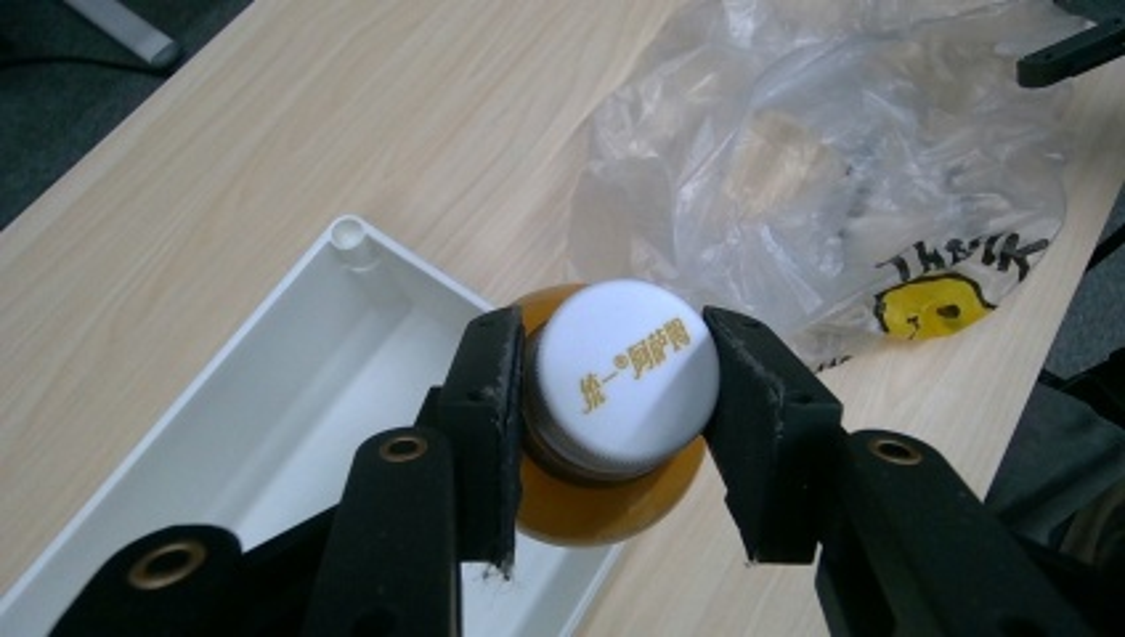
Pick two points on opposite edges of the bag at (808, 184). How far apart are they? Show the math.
Physical size ≈ 28.8 cm
Edges: (577, 184), (1059, 184)
Size in pixels = 1059 - 577 = 482 px
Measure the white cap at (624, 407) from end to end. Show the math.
Physical size ≈ 3.0 cm
Edges: (624, 282), (624, 476)
Size in pixels = 476 - 282 = 194 px
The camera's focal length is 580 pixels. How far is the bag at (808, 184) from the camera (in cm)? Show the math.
Distance from the camera = focal length * physical size / size in pixels = 580 * 28.8 / 482 = 34.7 cm
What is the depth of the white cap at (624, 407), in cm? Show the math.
Distance from the camera = focal length * physical size / size in pixels = 580 * 3.0 / 194 = 9.0 cm
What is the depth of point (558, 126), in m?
0.402
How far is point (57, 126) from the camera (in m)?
1.168
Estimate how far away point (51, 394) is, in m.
0.346
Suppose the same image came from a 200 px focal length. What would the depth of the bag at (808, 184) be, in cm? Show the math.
Distance from the camera = focal length * physical size / size in pixels = 200 * 28.8 / 482 = 12.0 cm
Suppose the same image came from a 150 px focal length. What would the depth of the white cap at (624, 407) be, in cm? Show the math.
Distance from the camera = focal length * physical size / size in pixels = 150 * 3.0 / 194 = 2.3 cm
